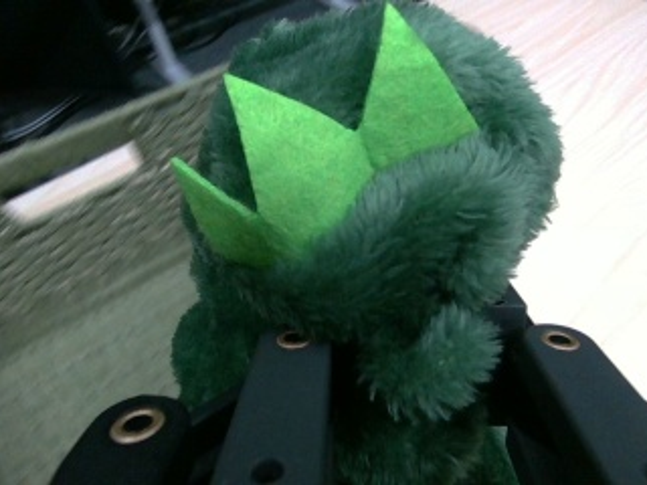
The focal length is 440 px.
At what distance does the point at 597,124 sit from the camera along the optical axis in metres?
0.398

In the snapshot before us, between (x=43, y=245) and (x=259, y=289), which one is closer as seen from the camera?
(x=259, y=289)

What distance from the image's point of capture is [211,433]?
0.224 ft

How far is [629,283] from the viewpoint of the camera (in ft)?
0.990

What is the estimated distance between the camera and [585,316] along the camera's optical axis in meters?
0.292

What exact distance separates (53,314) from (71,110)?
4.924ft

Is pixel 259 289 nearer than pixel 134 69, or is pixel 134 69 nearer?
pixel 259 289

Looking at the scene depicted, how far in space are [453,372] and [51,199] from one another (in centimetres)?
41.5

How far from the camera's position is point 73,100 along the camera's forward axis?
1.525 meters

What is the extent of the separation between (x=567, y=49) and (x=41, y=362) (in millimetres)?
573

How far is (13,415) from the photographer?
293 millimetres

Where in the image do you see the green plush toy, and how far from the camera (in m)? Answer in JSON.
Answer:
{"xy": [368, 251], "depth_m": 0.072}

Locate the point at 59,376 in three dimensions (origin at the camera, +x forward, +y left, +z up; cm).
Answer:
(30.5, 17.3, -8.9)

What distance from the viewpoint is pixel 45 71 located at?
4.566ft

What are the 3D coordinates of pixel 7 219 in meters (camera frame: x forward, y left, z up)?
(0.287, 0.194, 0.014)

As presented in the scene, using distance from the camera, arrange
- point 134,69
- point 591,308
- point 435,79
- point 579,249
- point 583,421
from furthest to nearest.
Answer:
point 134,69 → point 579,249 → point 591,308 → point 435,79 → point 583,421

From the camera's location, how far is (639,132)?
1.268ft

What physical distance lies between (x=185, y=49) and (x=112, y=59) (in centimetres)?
54.2
